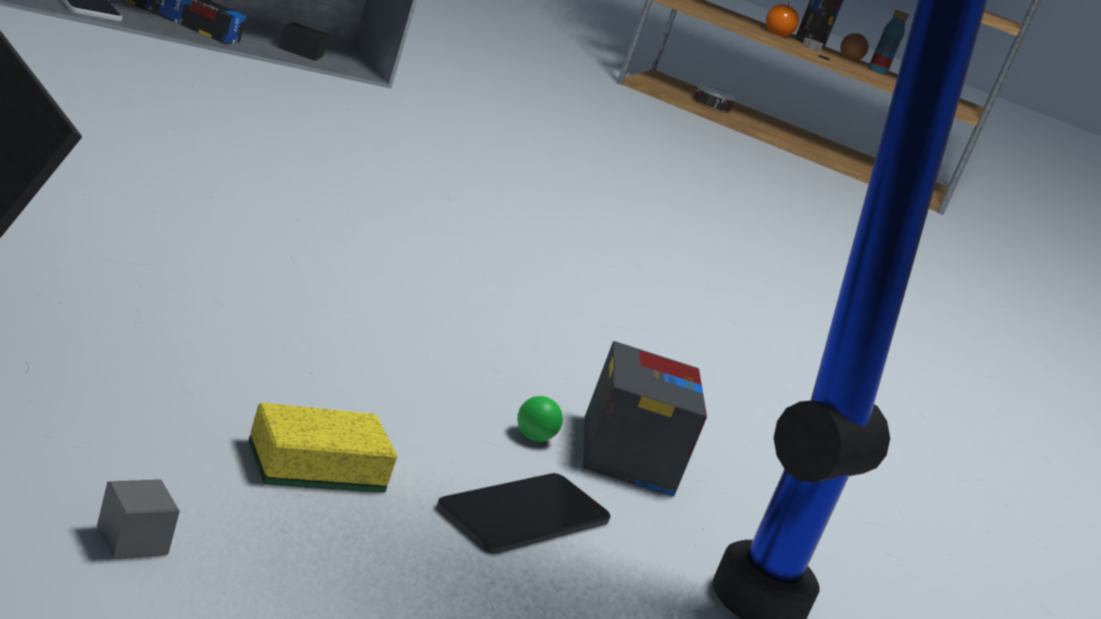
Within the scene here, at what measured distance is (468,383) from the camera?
1243mm

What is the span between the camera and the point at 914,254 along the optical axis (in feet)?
3.125

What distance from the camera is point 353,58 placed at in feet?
7.358

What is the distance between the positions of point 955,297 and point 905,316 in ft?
0.759

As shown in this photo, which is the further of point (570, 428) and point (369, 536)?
point (570, 428)

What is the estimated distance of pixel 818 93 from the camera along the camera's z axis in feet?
12.010

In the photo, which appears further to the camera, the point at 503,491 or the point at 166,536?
the point at 503,491

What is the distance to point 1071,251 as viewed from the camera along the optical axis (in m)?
2.771

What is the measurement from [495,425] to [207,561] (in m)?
0.362

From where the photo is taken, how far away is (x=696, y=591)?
103.4 cm

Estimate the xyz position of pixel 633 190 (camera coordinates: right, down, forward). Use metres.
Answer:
(0.127, -0.183, 2.077)

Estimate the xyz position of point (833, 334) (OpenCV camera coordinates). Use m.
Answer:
(0.203, 0.018, 0.972)

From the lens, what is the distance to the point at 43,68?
1.686m

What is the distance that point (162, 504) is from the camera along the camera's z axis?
33.39 inches

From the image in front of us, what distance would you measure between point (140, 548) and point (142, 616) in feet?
0.194

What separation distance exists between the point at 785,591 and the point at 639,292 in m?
0.677

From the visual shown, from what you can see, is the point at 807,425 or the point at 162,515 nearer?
the point at 162,515
